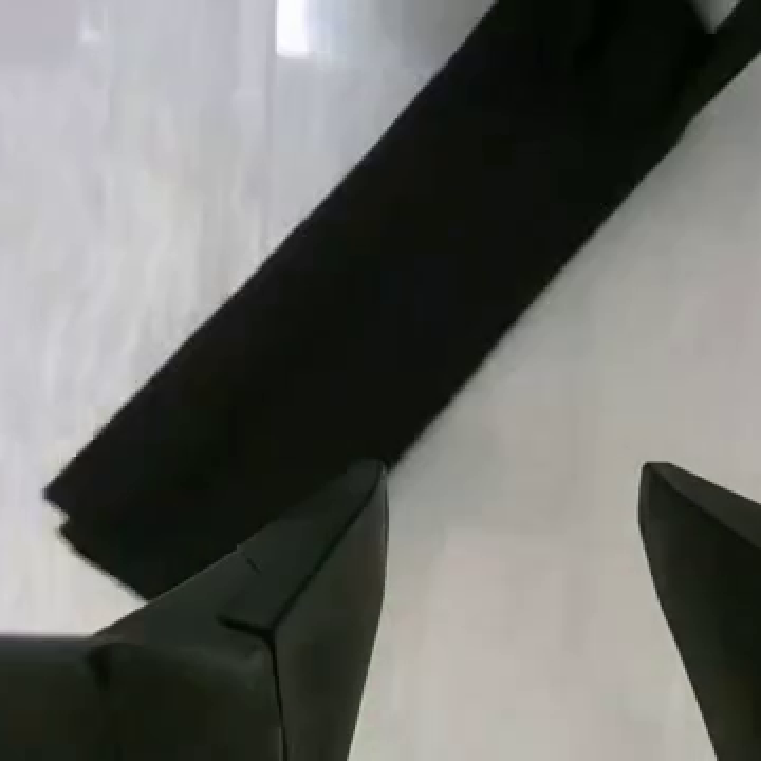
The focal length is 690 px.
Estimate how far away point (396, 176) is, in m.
0.202
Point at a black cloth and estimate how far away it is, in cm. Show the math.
Pixel: (305, 387)
Edge pixels: (343, 181), (504, 330)
Span in pixels = √((504 - 343)² + (330 - 181)²) = 219 px
Actual span ≈ 6.5 cm
Depth = focal length × actual span / span in pixels = 690 × 6.5 / 219 = 20.5 cm
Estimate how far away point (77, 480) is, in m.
0.195
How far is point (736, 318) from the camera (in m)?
0.216
